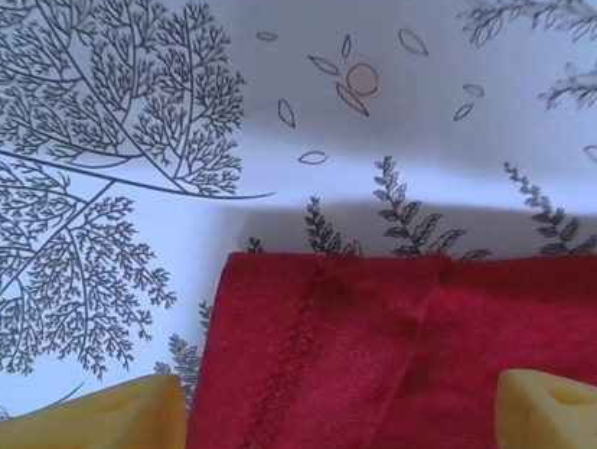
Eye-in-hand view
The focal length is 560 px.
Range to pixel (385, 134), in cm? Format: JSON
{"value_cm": 13.1}
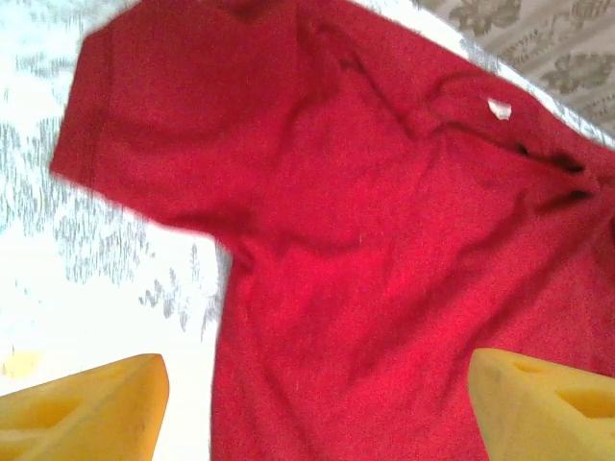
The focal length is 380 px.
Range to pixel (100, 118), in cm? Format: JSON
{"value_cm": 23.6}
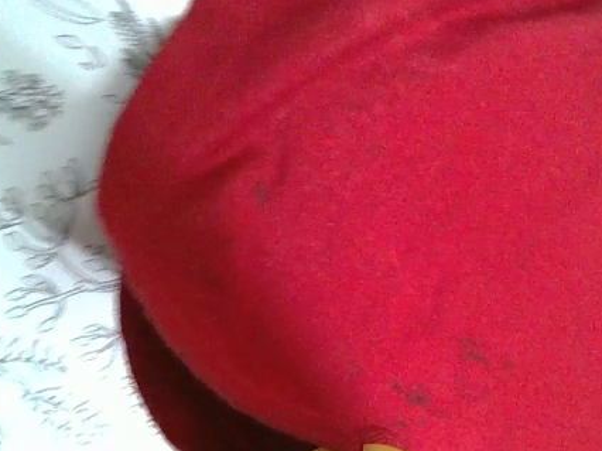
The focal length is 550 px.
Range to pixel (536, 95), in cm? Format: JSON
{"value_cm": 31.4}
